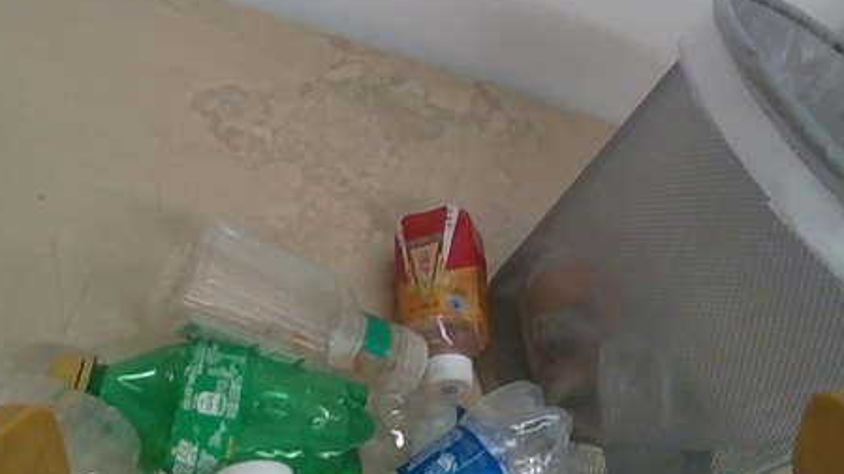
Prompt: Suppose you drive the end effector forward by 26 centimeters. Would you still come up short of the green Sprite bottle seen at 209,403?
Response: no

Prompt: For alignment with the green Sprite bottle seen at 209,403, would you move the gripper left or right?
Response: left

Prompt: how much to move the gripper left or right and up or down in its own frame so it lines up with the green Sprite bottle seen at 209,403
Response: left: 10.4 centimeters, down: 19.0 centimeters

